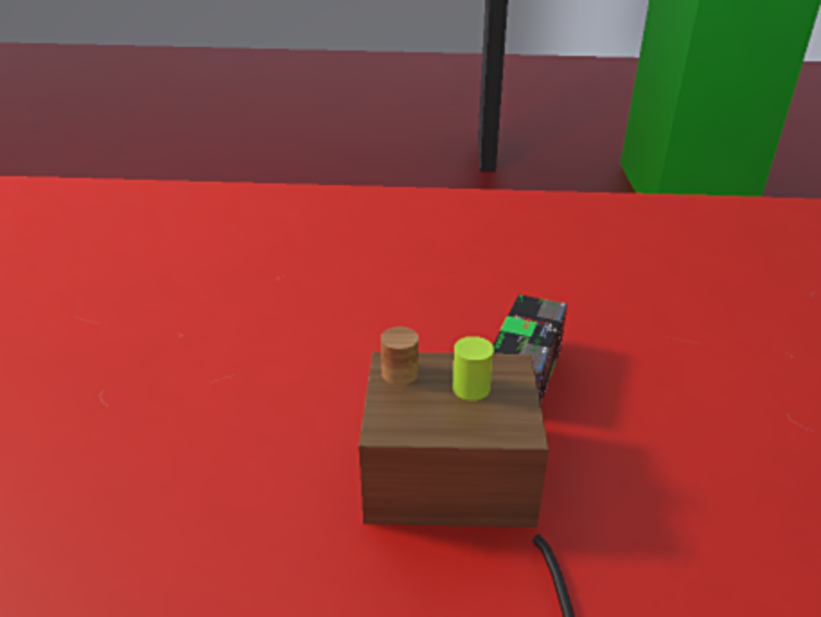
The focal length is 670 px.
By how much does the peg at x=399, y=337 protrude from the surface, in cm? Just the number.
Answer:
2
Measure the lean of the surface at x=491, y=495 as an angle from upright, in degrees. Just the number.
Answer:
0
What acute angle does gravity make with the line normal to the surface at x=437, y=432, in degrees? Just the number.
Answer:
0
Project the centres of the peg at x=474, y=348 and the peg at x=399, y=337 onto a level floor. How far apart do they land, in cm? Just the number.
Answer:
4
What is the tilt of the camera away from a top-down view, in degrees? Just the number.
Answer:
57
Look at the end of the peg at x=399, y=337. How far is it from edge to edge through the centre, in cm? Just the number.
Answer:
2
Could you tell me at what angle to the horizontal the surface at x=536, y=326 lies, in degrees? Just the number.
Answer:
0
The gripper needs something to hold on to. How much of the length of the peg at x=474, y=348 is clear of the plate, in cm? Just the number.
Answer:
2
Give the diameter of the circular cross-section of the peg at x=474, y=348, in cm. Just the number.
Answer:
2
